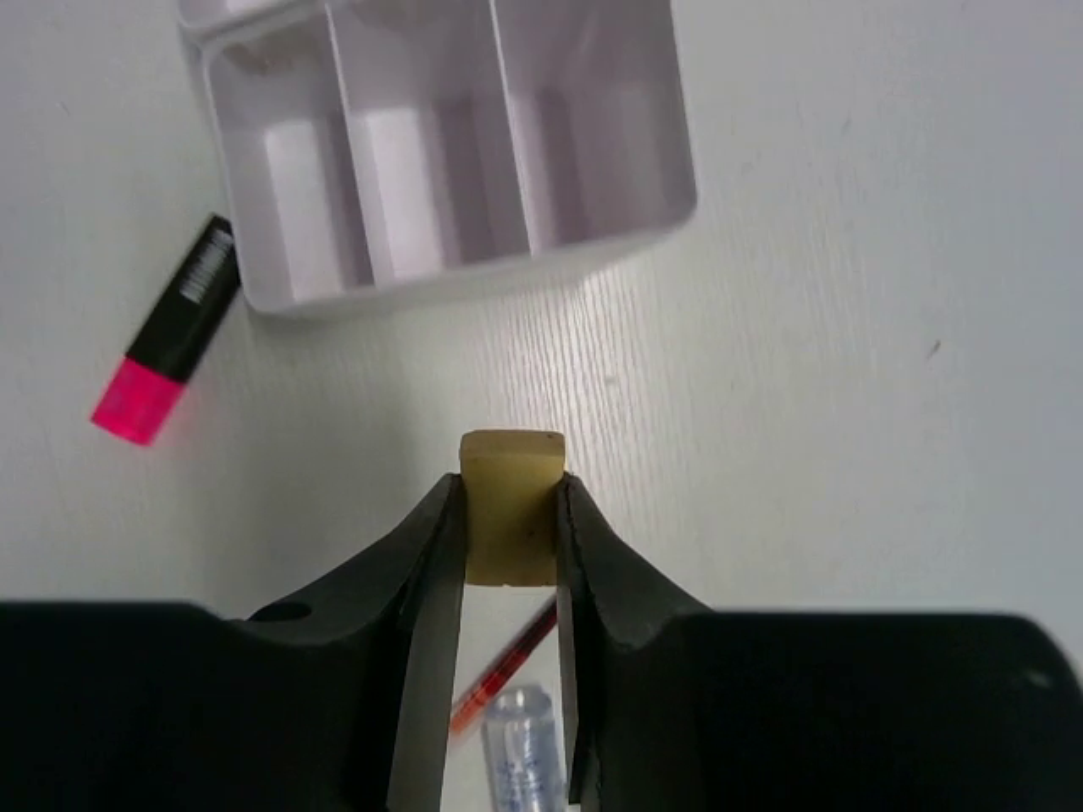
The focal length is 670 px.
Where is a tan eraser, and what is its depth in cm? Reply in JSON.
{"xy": [513, 469], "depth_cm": 13.6}
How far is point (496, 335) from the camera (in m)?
0.318
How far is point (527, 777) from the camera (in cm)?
33.4
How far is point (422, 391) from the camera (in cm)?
31.5
